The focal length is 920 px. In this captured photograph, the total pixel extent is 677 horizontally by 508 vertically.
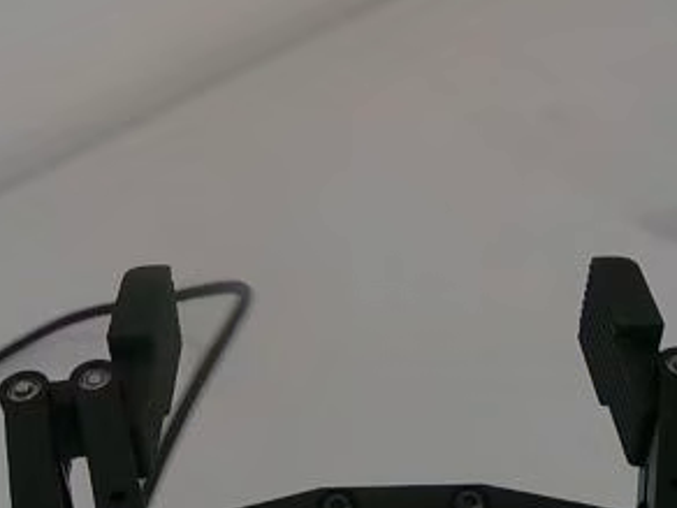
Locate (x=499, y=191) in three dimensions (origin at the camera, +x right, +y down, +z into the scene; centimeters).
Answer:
(7.3, -2.9, 41.4)

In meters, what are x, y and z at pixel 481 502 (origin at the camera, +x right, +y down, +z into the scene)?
(0.018, 0.031, 0.115)

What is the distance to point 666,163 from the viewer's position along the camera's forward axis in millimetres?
396

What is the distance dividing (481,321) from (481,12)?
26.2cm

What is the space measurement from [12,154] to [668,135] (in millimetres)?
343

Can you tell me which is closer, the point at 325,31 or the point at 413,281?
the point at 413,281

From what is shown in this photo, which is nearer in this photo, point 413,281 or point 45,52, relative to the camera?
point 413,281

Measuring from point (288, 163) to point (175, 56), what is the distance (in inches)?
4.76

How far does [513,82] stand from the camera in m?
0.482

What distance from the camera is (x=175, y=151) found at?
0.510 meters

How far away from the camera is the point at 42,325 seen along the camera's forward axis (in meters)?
0.416

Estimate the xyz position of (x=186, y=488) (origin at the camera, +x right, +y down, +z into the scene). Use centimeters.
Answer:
(-5.4, 8.3, 32.7)

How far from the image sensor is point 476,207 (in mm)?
410

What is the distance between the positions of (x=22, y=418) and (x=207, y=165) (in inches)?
14.02

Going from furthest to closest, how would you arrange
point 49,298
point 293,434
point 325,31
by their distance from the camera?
point 325,31, point 49,298, point 293,434

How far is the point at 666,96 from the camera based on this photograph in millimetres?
435

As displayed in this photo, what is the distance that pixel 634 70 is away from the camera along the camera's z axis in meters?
0.458

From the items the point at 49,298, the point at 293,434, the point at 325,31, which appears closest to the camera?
the point at 293,434

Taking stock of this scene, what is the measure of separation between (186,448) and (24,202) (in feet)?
0.719

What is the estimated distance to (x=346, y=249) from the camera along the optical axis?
411mm

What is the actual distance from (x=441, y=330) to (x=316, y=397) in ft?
0.183

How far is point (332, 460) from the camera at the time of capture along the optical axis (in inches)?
12.72
